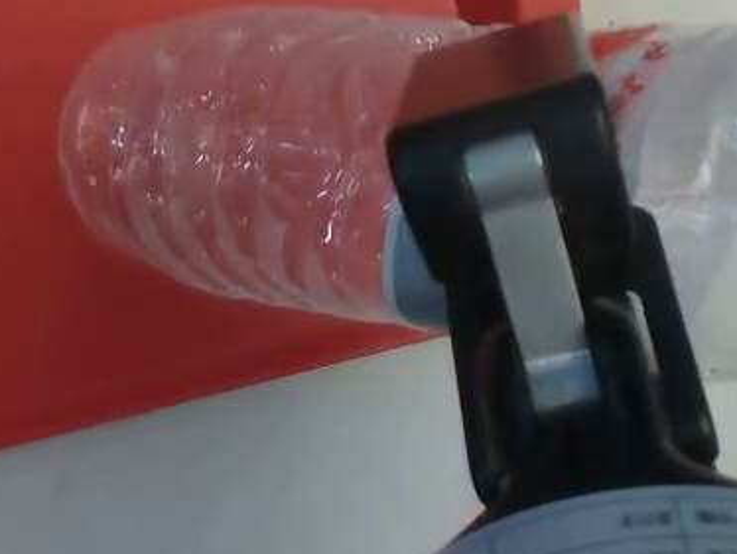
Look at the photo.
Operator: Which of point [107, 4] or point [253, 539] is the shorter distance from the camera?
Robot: point [107, 4]
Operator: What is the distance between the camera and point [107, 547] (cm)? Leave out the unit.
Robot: 46.2
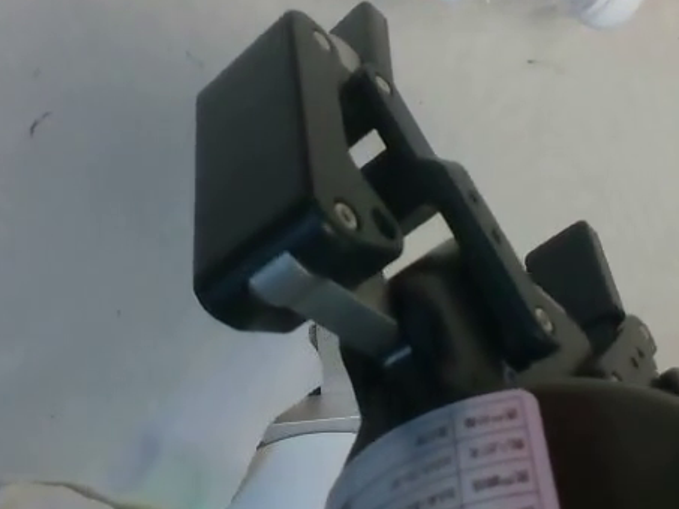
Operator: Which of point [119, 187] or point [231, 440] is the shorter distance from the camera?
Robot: point [119, 187]
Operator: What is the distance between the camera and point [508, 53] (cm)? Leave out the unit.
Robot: 41.6
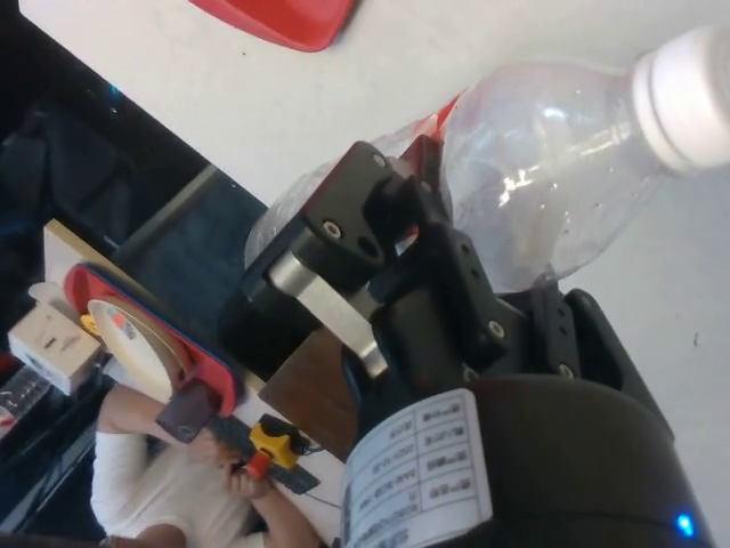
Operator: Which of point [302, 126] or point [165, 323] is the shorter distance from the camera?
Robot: point [302, 126]
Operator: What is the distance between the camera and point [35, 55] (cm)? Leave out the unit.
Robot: 139.1
